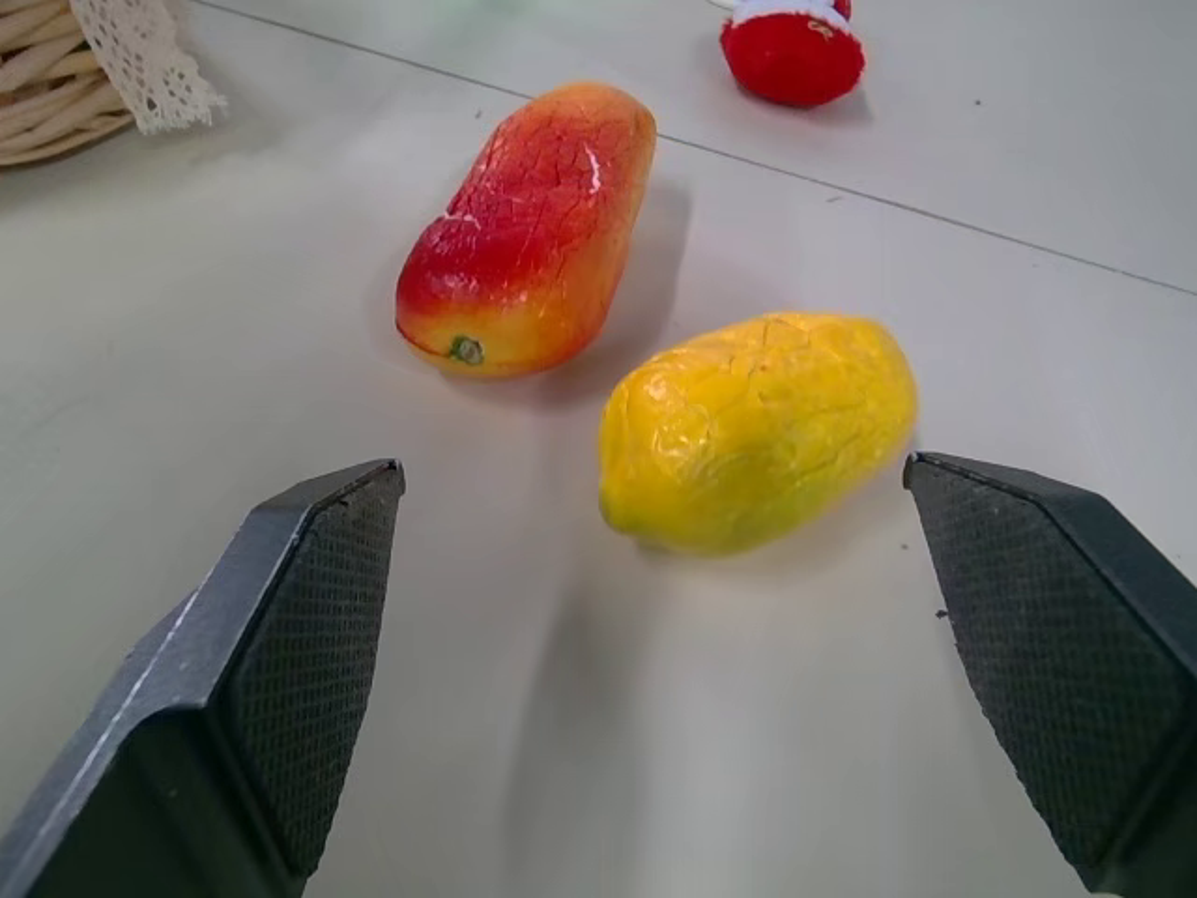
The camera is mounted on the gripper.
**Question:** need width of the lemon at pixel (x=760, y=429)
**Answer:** 4.7cm

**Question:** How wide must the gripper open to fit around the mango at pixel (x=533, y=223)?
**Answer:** 4.9cm

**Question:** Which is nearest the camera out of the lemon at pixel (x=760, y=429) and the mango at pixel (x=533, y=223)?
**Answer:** The lemon

